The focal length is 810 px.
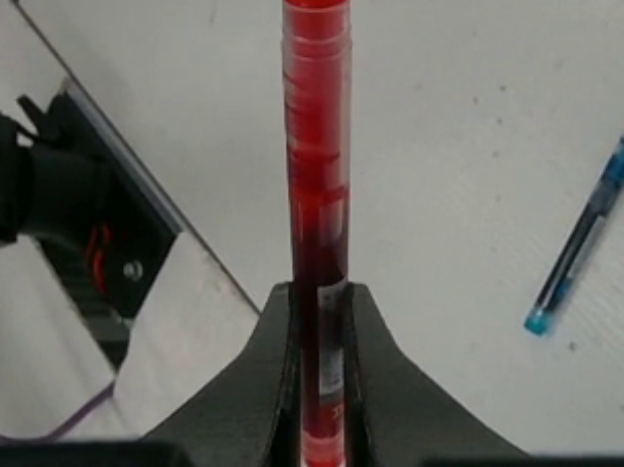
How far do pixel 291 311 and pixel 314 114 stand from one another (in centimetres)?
3.1

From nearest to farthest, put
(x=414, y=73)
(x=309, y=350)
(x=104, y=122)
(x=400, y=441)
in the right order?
(x=400, y=441) → (x=309, y=350) → (x=414, y=73) → (x=104, y=122)

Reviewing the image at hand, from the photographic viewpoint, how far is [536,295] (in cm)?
36.1

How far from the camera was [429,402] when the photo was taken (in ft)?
0.29

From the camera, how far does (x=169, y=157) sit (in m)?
0.55

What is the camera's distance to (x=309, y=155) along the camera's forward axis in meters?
0.12

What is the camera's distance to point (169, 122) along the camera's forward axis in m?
0.56

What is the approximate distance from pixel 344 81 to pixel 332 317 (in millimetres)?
35

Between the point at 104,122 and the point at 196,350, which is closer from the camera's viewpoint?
the point at 196,350

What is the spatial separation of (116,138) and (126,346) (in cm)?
15.1

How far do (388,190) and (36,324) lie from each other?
35.6cm

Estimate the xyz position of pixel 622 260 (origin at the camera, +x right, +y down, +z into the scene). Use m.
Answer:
(0.130, 0.011, 0.335)

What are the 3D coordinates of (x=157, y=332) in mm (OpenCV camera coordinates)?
(-100, 64, 537)

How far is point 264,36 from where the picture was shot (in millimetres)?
497

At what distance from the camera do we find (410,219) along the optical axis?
16.20 inches

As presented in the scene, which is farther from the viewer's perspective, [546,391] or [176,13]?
[176,13]

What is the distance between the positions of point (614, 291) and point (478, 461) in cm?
32.6

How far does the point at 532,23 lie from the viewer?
37.0cm

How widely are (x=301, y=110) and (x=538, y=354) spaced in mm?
274

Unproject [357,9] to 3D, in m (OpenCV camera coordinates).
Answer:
(0.025, -0.125, 0.445)

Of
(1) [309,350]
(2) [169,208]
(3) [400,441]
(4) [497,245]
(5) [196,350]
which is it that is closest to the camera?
(3) [400,441]

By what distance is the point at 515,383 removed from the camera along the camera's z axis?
366mm
